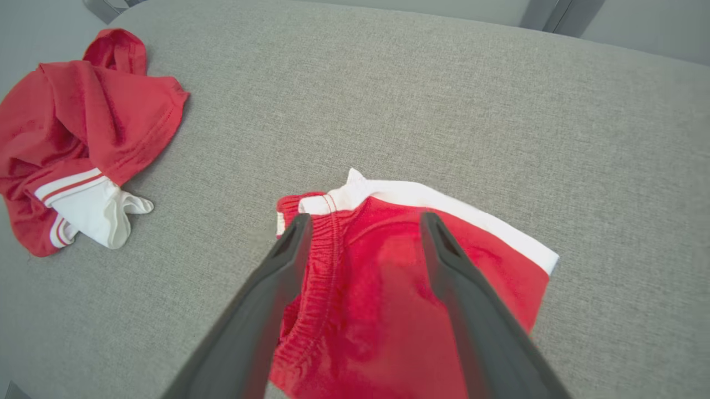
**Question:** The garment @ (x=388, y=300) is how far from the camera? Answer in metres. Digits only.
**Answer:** 0.158

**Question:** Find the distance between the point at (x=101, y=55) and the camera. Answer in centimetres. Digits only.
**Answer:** 28.3

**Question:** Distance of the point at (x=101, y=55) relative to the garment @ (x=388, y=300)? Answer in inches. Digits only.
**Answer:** 15.2

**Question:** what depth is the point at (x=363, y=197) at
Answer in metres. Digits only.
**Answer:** 0.172

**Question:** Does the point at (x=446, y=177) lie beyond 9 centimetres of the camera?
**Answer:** yes

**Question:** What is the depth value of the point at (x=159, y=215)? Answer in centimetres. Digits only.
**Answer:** 24.2

